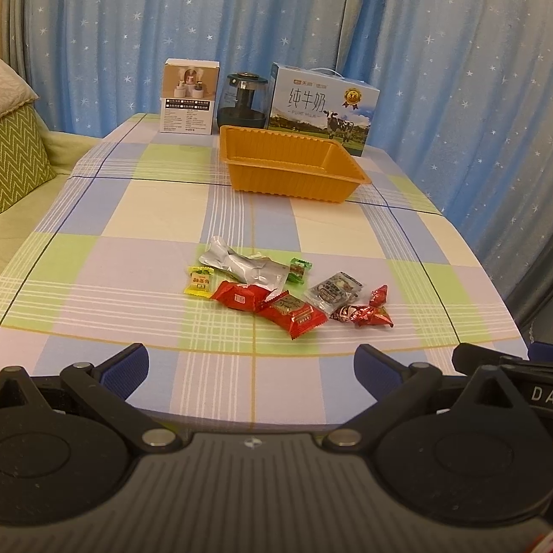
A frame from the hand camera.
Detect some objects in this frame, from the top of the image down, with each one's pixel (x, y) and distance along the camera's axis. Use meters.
1. brown white cardboard box: [188, 93], 0.680 m
2. milk carton box: [337, 108], 0.723 m
3. orange plastic basket: [257, 160], 0.668 m
4. green candy packet: [298, 267], 0.416 m
5. clear grey snack packet: [264, 272], 0.391 m
6. yellow candy packet: [200, 284], 0.370 m
7. clear grey snack packet: [340, 289], 0.384 m
8. red snack packet: [250, 298], 0.347 m
9. red snack packet: [298, 317], 0.327 m

